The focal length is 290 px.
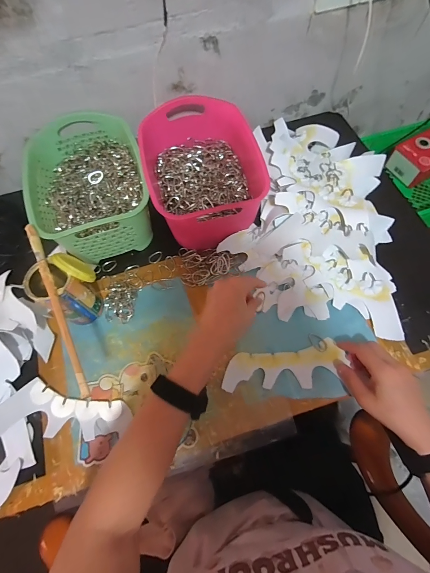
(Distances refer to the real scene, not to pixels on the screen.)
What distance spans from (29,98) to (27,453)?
581 millimetres

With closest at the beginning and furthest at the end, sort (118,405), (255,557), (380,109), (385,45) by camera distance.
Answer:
(255,557)
(118,405)
(385,45)
(380,109)

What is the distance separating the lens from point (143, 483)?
0.284 meters

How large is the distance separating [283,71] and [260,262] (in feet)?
1.354

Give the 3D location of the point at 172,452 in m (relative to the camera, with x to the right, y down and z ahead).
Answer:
(-0.047, 0.181, 0.312)

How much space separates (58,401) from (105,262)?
24.7cm

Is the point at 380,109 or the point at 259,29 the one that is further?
the point at 380,109

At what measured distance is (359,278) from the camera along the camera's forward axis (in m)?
0.500

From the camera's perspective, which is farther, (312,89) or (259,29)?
(312,89)

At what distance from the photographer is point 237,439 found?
41.7 cm

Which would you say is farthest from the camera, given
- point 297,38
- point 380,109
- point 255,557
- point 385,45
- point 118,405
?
point 380,109

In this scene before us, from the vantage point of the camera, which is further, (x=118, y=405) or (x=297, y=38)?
(x=297, y=38)

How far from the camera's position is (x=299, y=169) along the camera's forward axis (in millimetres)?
561

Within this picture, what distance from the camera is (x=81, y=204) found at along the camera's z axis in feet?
1.801

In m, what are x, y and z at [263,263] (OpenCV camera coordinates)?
(0.089, -0.042, 0.520)

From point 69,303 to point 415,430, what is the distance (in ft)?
1.601

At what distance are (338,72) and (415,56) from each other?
0.593ft

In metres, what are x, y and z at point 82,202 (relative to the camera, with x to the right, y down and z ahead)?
(-0.255, -0.162, 0.552)

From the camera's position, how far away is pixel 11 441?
420 mm

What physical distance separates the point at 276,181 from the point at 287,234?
11.1 centimetres

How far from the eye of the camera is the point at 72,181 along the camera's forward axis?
0.567 metres

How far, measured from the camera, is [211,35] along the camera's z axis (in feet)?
1.633

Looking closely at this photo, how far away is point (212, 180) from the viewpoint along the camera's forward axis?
582mm
